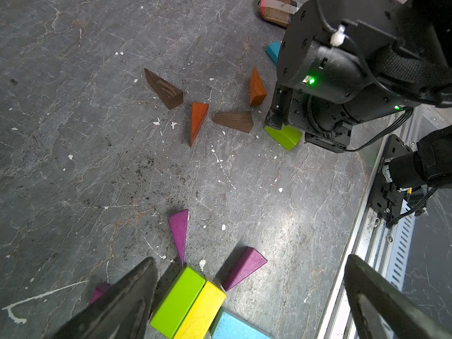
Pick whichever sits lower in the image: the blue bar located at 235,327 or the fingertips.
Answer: In the image, the blue bar located at 235,327 appears lower than the fingertips.
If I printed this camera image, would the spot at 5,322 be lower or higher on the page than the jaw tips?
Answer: The spot at 5,322 is lower in the camera image.
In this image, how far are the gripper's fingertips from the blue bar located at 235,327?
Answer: Estimated at 19.9 cm.
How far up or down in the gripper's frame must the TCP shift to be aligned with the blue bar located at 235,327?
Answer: Shift 18.8 cm down.
